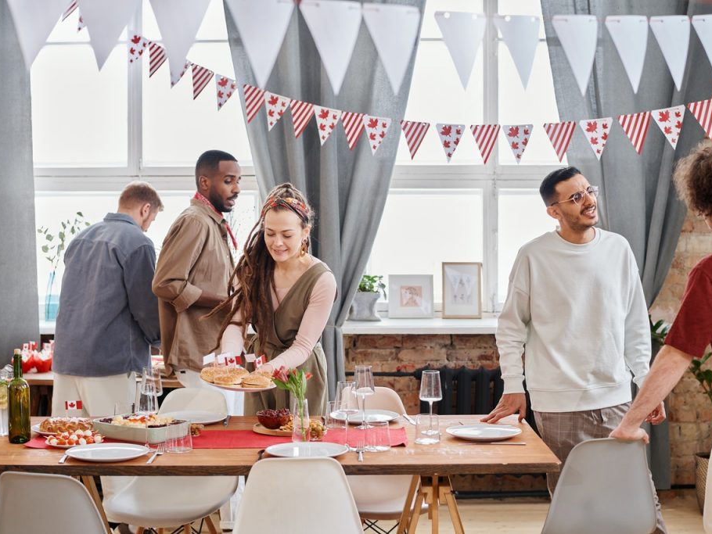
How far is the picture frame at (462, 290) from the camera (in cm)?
448.8
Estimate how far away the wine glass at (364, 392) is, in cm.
249.0
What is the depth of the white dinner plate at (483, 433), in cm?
260.0
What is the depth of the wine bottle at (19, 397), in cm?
249.0
